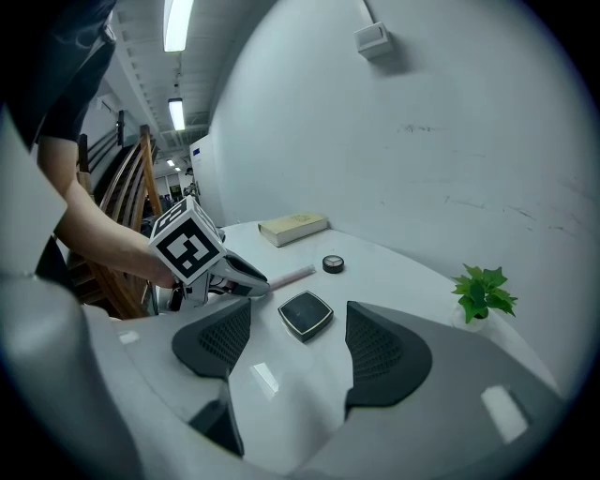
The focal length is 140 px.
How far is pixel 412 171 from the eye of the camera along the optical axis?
0.26 meters

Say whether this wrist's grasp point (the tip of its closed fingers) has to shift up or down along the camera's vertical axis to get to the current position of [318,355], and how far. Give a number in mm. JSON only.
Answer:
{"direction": "down", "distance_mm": 103}

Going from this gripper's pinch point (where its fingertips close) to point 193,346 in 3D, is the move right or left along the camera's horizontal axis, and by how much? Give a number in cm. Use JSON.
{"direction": "left", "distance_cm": 3.7}

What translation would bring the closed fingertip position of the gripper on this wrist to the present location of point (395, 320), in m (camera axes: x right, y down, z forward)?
(0.053, -0.012, -0.051)

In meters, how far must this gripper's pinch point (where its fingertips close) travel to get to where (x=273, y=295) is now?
0.17

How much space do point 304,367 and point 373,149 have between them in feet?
1.56

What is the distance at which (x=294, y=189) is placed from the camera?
2.134 ft

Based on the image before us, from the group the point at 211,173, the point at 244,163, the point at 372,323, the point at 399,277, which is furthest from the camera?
the point at 211,173

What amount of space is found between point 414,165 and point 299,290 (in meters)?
0.38

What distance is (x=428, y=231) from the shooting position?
272 mm

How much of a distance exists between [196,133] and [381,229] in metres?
4.37

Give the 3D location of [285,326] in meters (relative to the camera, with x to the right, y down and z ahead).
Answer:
(-0.023, 0.140, 0.196)

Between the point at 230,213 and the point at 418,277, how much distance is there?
2.44 metres

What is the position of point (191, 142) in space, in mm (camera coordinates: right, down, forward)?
(-2988, -2590, 2890)

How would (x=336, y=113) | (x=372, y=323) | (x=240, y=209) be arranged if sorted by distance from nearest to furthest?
(x=372, y=323) < (x=336, y=113) < (x=240, y=209)

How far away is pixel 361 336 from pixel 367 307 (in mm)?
18

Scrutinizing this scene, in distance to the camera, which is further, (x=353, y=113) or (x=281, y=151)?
(x=281, y=151)

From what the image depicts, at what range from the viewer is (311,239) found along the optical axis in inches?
18.50

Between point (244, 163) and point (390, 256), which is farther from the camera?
point (244, 163)

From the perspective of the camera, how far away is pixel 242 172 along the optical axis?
117.5 centimetres

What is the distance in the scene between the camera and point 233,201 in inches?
68.43

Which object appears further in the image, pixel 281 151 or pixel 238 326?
pixel 281 151

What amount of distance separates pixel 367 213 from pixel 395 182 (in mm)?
122

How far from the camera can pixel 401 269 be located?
11.14 inches

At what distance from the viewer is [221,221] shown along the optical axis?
2.91 m

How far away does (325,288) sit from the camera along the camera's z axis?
0.27 meters

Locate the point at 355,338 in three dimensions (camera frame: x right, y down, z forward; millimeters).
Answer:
(34, 63, 73)
